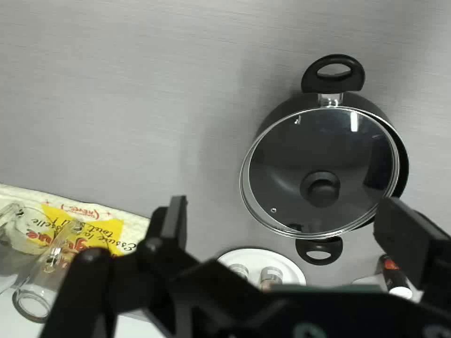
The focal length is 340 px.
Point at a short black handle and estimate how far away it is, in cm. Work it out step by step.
Position in the image: (331, 85)
Edge pixels: (303, 74), (365, 74)
Size in the image = 365 − 303 = 62 px
True size ≈ 8.0 cm
Distance = focal length × true size / size in the image = 340 × 8.0 / 62 = 43.9 cm
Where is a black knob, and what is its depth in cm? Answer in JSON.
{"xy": [323, 190], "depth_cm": 51.2}
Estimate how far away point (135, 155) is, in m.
0.743
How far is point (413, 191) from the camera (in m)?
0.657
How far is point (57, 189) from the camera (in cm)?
84.7
